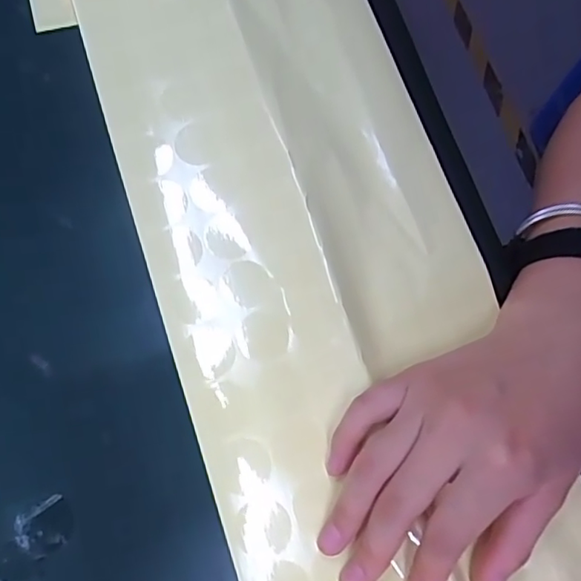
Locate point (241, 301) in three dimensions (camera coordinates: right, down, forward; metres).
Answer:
(-0.024, 0.006, 0.279)

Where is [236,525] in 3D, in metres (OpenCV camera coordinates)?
(-0.024, 0.103, 0.247)

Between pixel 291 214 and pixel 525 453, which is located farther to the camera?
pixel 291 214

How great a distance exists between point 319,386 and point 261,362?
0.03 meters

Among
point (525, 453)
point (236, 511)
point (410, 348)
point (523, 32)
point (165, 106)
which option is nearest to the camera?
point (525, 453)

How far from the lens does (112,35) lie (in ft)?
1.07

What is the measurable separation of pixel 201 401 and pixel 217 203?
100 millimetres

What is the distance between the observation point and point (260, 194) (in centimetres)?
29.4

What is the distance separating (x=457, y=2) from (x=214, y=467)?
145.3 cm

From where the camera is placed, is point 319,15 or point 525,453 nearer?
point 525,453

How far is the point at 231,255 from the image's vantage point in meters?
0.29

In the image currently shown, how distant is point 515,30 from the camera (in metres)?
1.53

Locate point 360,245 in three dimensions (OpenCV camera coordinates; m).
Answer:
(0.034, -0.022, 0.288)

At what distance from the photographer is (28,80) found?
317 mm

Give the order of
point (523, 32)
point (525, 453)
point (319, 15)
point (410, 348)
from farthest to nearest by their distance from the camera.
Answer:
1. point (523, 32)
2. point (319, 15)
3. point (410, 348)
4. point (525, 453)

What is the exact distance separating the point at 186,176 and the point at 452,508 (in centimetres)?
19.8

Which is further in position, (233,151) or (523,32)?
(523,32)

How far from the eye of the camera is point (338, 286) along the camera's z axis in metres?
0.28

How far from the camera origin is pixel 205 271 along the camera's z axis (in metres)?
0.28

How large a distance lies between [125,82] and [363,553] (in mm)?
265

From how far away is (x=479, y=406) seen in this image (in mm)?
227

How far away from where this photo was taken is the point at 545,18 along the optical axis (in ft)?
5.09

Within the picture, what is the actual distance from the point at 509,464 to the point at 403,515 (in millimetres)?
47
